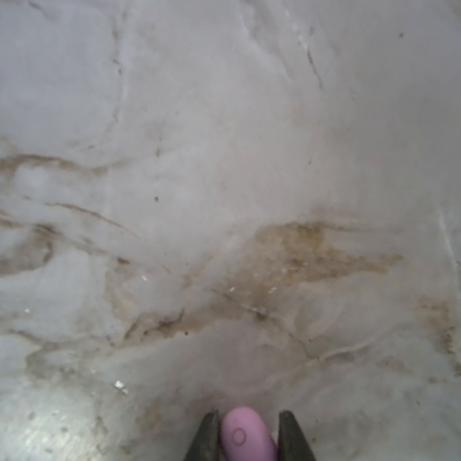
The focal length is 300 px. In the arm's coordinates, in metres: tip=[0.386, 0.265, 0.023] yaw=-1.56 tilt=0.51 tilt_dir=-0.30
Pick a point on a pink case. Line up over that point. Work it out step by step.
Pink case: at (248, 446)
Where the gripper would land: (246, 428)
Error right in the picture ≈ -0.001 m
Error up in the picture ≈ -0.001 m
Picture right, in the arm's axes = (cos(yaw), sin(yaw)) = (cos(-1.56), sin(-1.56)) = (0.011, -1.000)
Picture up, in the arm's axes = (-sin(yaw), cos(yaw)) = (1.000, 0.011)
Move = error right × picture right + error up × picture up = -0.001 × (0.011, -1.000) + (-0.001) × (1.000, 0.011) = (-0.001, 0.001) m
New position = tip + move = (0.386, 0.265) + (-0.001, 0.001) = (0.385, 0.266) m
Distance to move = √((-0.001)² + 0.001²) = 0.001 m
Lined up before moving (within 0.02 m)? 0.001 < 0.02, so yes
